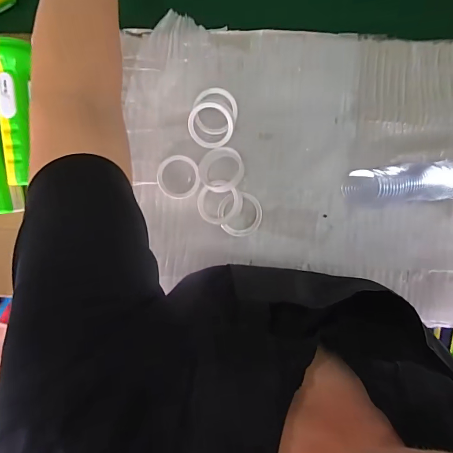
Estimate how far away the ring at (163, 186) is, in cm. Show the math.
Edges: (178, 154), (178, 199)
True size ≈ 5.5 cm
Apparent size = 199 − 154 = 45 px
Focal length ≈ 330 px
Distance = focal length × true size ÷ apparent size = 330 × 5.5 ÷ 45 = 40.3 cm
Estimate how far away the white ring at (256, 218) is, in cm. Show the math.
Edges: (240, 191), (240, 237)
True size ≈ 5.6 cm
Apparent size = 237 − 191 = 46 px
Distance = focal length × true size ÷ apparent size = 330 × 5.6 ÷ 46 = 40.2 cm
